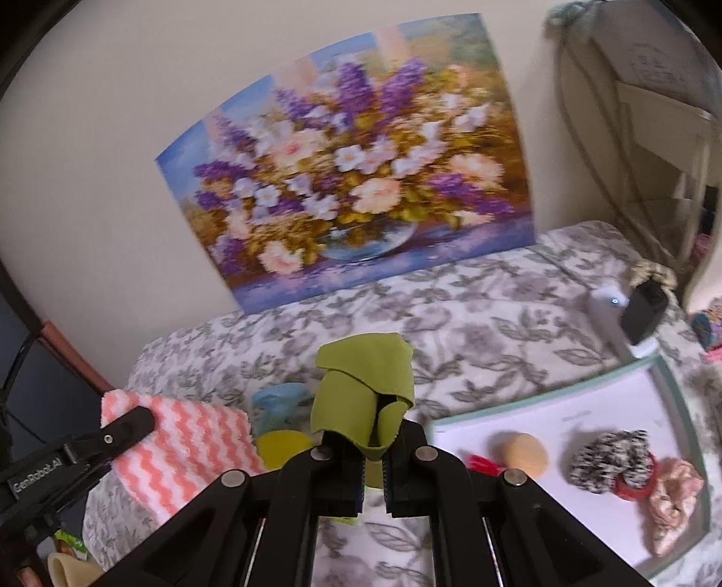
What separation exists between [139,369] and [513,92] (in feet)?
3.58

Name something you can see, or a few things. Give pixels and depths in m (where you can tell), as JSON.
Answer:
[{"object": "folded olive-green cloth", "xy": [364, 388], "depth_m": 0.093}, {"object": "red hair tie", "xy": [477, 461]}, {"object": "beige sponge", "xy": [523, 453], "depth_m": 0.196}, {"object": "flower painting", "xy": [350, 178], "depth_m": 0.410}, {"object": "leopard scrunchie", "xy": [607, 460]}, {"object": "pink scrunchie", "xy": [673, 497]}]

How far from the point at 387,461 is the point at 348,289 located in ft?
1.46

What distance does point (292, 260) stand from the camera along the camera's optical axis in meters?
0.50

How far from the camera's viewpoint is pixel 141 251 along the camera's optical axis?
0.55 meters

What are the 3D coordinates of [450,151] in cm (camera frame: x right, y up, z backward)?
(12.6, 20.8, -36.6)

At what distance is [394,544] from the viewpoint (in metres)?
0.20

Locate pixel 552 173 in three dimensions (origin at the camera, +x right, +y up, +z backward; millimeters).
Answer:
(330, 220, -393)

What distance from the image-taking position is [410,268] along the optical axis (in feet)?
1.58

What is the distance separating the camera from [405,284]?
469mm

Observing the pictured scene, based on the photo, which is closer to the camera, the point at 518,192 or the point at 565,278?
the point at 565,278

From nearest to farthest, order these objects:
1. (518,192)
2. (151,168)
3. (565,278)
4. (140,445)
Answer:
(140,445), (565,278), (518,192), (151,168)

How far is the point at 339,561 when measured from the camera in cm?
19.7

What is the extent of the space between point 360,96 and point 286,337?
404mm

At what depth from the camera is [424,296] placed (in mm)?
433

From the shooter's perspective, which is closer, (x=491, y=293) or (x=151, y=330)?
(x=491, y=293)

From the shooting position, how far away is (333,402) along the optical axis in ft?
0.28

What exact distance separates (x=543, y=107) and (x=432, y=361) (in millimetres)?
448
